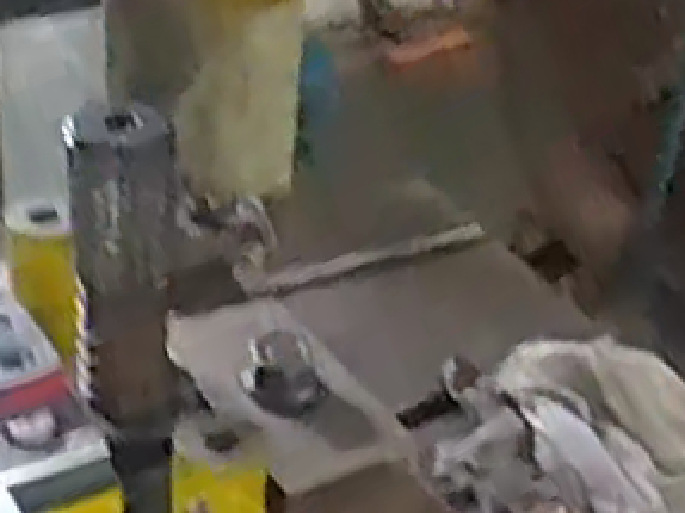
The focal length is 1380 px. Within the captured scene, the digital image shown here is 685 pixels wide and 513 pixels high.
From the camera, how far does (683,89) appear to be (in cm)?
272.7

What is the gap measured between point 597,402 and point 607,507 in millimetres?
109

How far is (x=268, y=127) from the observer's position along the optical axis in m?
1.210

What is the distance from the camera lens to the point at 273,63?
46.53 inches

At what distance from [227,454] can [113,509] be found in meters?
0.061

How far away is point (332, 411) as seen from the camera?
733 mm

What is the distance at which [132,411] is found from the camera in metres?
0.678

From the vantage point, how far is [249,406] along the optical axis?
733mm

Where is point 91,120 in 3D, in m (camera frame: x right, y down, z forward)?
(-0.107, -0.058, 0.605)

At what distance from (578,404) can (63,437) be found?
1.434ft

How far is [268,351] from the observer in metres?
0.733

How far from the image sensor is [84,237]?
623mm

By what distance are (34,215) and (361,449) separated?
21.2 centimetres

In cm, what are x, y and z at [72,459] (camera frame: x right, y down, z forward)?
(-11.5, 8.7, 59.5)

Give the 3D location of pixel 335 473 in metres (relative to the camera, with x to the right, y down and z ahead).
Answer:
(-0.004, 0.114, 0.717)

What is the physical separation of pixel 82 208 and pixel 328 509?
0.711 feet

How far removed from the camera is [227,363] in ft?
2.490
